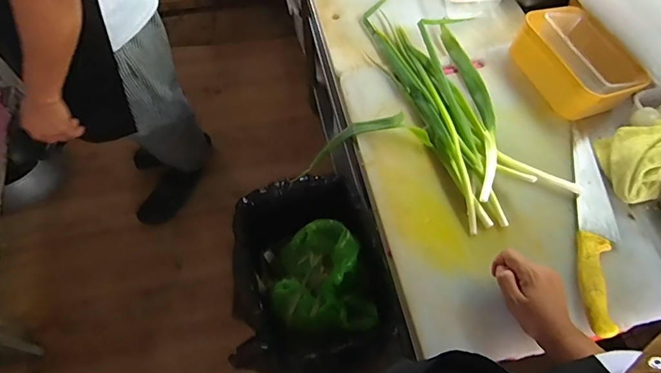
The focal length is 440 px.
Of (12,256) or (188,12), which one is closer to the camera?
(12,256)

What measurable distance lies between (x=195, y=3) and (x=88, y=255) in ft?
4.661

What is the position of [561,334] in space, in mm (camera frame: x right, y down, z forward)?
(270, 173, 508)

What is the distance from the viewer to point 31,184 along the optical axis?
1.471 metres

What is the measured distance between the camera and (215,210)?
1.623 meters

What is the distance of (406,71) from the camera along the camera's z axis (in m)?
0.766

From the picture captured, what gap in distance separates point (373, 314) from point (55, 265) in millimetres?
1131

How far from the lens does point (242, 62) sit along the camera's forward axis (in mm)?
2137

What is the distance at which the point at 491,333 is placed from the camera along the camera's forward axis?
557 mm

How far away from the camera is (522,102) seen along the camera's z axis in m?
0.746

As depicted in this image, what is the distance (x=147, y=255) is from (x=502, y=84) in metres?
1.278

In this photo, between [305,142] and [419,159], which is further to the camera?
[305,142]

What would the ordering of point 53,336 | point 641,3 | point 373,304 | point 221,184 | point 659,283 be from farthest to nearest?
point 221,184, point 53,336, point 373,304, point 641,3, point 659,283

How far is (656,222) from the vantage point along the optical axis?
0.664 metres

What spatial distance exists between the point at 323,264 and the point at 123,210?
919mm

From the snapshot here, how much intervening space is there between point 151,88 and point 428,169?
751 mm

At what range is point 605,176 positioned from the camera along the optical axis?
0.665m

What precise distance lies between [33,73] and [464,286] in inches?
32.24

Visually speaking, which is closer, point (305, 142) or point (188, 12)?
point (305, 142)

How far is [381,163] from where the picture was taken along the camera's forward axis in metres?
0.687

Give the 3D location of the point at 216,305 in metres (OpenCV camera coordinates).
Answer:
(-0.374, 0.391, 1.429)

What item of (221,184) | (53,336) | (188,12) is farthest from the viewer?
(188,12)

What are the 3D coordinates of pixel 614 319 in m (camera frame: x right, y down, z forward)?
(0.370, 0.173, 0.566)
